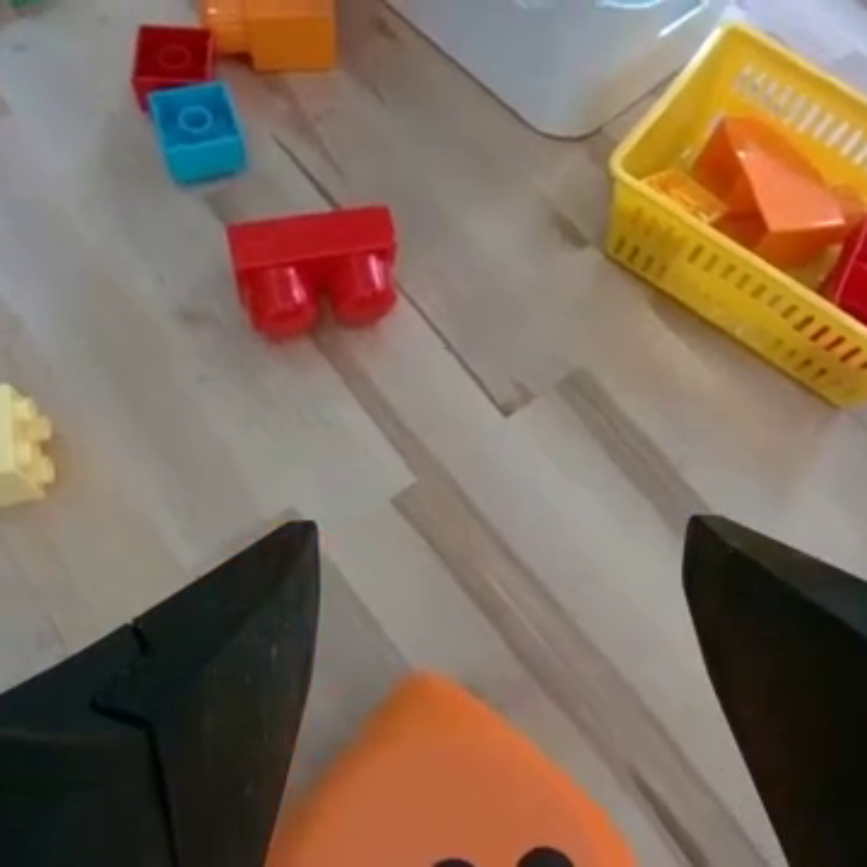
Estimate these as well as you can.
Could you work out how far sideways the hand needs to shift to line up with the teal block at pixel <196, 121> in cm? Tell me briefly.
Estimate: 11.5 cm left.
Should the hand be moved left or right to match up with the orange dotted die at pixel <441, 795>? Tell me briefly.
Left, that's it.
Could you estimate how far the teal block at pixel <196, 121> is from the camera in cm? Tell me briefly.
Roughly 32.7 cm.
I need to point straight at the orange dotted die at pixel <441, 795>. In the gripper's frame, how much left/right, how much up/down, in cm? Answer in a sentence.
Go 1.2 cm left and 9.0 cm down.
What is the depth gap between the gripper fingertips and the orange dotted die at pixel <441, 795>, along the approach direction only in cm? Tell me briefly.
4.7 cm or so.
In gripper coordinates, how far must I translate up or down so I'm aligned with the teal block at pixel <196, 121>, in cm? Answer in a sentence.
It's 6.1 cm up.
